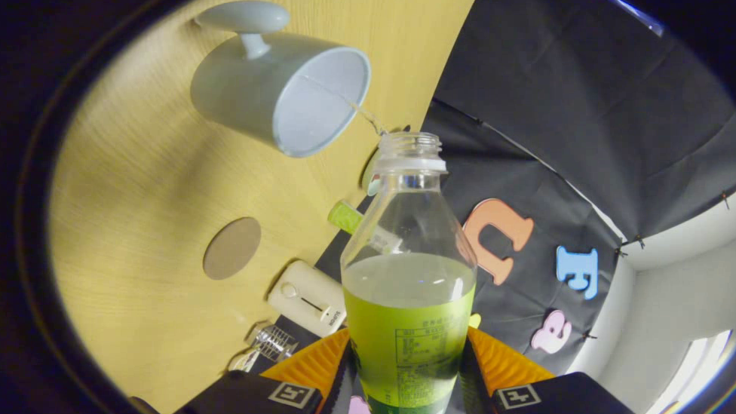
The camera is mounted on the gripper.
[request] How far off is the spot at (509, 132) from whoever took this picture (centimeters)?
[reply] Approx. 89.3 centimeters.
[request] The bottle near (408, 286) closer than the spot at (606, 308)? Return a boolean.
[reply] True
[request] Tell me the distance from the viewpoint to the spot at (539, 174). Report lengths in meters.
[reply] Approx. 0.881 meters.
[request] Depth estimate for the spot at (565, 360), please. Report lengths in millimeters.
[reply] Approx. 672 millimeters.
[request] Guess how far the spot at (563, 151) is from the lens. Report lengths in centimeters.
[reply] Approx. 78.7 centimeters.
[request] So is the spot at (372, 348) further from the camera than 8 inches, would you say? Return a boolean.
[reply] False
